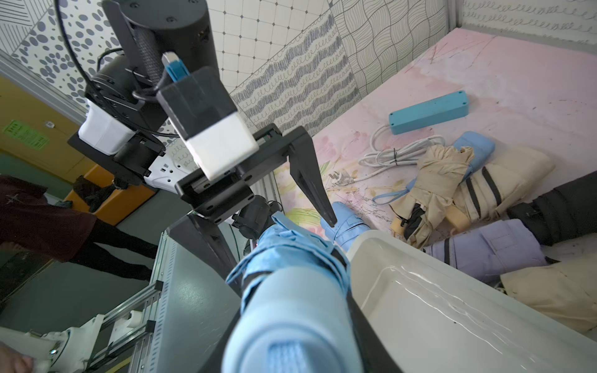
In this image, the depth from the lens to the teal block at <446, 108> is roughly 471 millimeters.
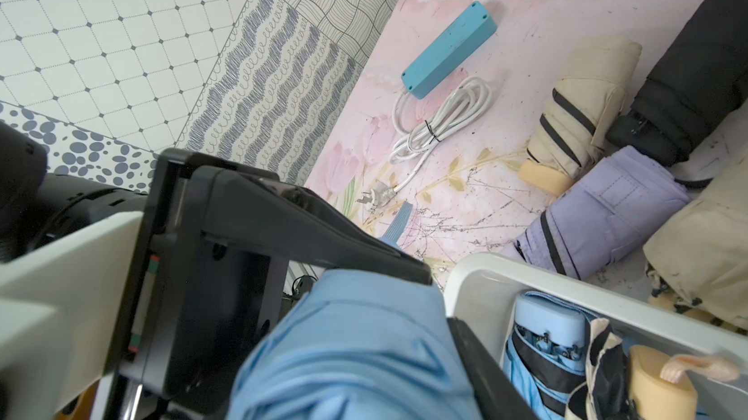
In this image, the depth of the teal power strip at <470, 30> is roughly 457 millimeters.
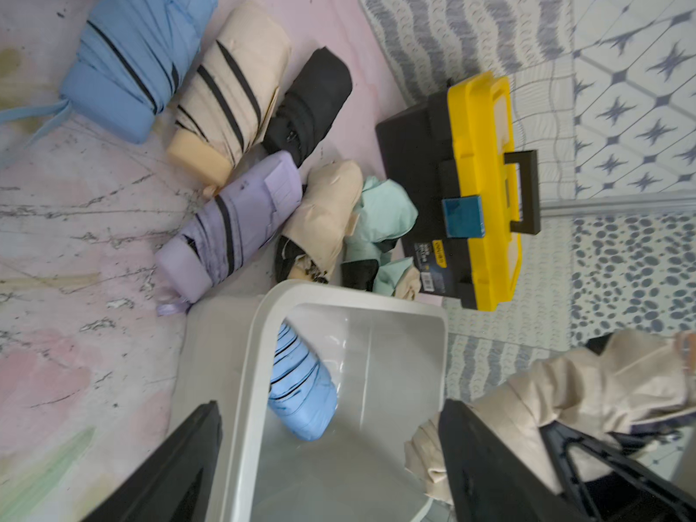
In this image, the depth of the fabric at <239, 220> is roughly 266 millimeters.
